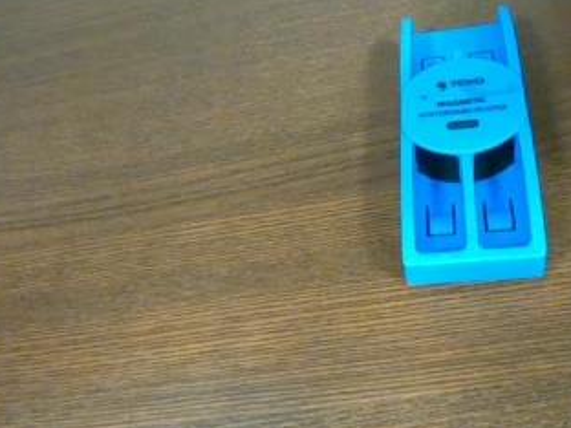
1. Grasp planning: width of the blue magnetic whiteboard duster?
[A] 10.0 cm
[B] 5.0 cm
B
